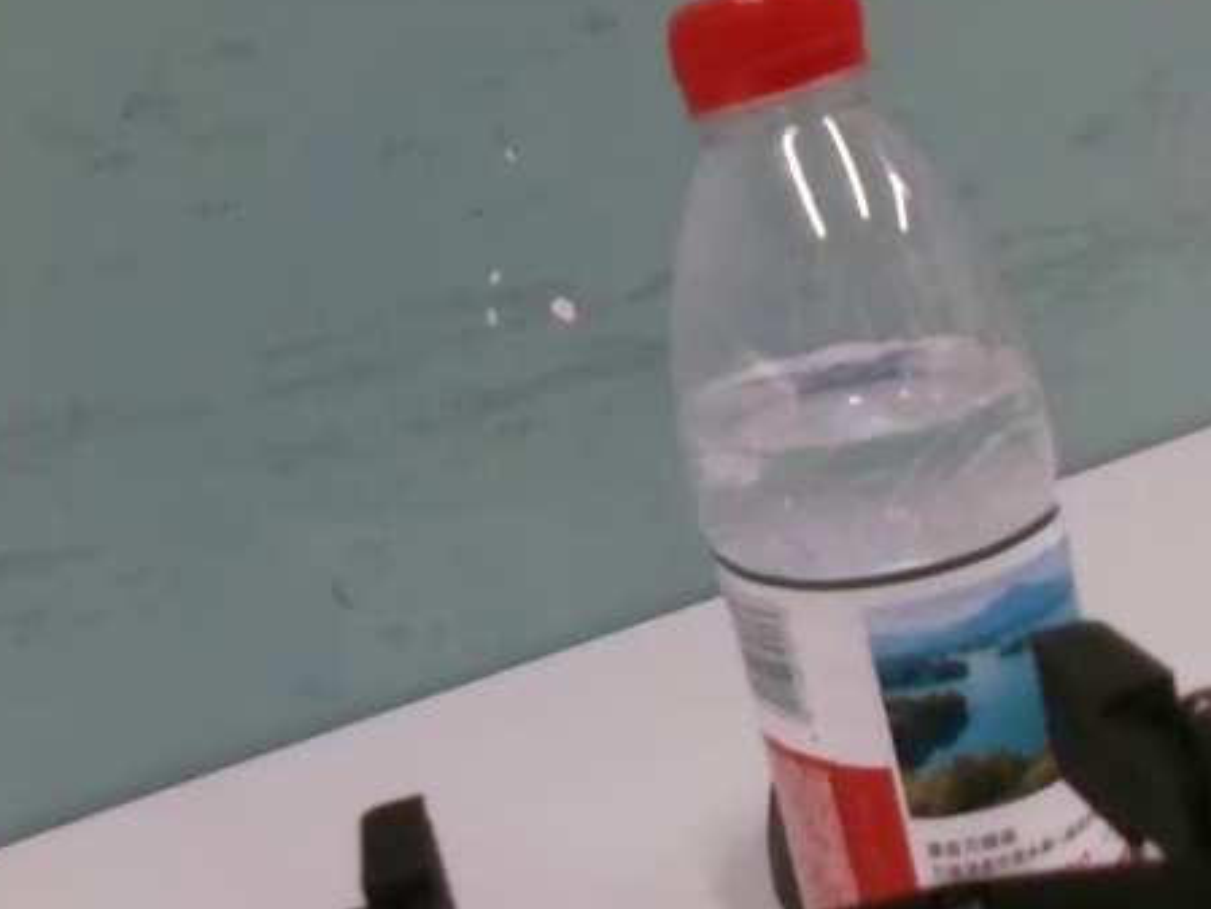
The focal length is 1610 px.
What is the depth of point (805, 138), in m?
0.282
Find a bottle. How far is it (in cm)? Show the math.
Pixel: (859, 395)
Opposite edges: (691, 468), (1042, 395)
Size in the image = √((1042 - 691)² + (468 - 395)²) = 359 px
True size ≈ 6.2 cm
Distance = focal length × true size / size in the image = 1610 × 6.2 / 359 = 27.8 cm
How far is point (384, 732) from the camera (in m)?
0.577
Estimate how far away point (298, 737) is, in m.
0.592
